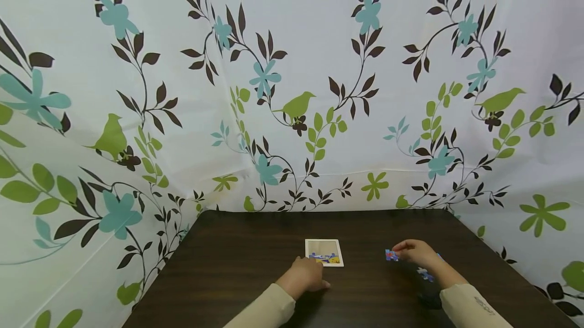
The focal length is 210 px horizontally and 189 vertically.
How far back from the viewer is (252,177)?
29.20 inches

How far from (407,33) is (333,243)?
2.212 ft

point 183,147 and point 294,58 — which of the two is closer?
point 294,58

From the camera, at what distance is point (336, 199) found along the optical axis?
75.2cm

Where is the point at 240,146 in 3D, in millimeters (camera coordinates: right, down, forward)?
(-175, -64, 678)

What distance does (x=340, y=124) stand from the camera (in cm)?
59.2

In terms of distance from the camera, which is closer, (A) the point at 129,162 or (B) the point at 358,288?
(A) the point at 129,162

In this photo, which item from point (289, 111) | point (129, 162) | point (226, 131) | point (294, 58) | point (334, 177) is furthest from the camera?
point (334, 177)

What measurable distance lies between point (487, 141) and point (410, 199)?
311mm

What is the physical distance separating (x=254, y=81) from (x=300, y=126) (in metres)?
0.17

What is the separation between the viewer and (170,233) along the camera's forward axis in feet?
2.06

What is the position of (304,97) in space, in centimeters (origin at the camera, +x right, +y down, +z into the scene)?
(2.5, -19.3, 54.7)

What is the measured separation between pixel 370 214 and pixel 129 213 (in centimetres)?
80.0

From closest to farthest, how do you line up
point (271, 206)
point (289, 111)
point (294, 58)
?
point (294, 58)
point (289, 111)
point (271, 206)

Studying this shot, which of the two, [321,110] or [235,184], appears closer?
[321,110]

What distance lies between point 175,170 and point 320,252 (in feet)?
1.65

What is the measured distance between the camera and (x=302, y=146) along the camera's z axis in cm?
61.6

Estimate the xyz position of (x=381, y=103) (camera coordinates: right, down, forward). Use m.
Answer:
(0.239, -0.185, 0.578)

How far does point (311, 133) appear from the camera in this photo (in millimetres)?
599

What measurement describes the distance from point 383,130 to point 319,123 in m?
0.20

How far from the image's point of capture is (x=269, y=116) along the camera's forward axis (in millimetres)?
562

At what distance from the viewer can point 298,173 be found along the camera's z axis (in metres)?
0.66

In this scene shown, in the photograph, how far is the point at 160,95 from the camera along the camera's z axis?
487mm
